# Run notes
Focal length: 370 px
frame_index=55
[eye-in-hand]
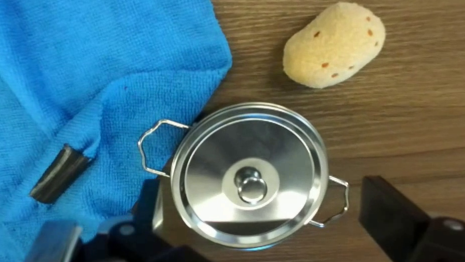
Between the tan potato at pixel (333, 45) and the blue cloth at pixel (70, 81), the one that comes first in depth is the tan potato.
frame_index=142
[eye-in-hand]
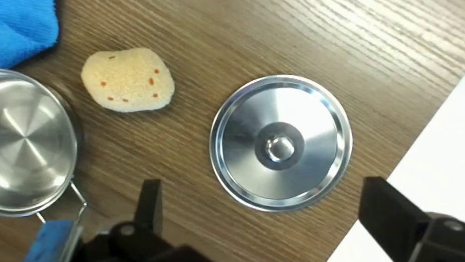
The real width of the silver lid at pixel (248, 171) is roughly 102 mm.
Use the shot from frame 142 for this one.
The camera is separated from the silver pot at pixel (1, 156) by 267 mm.
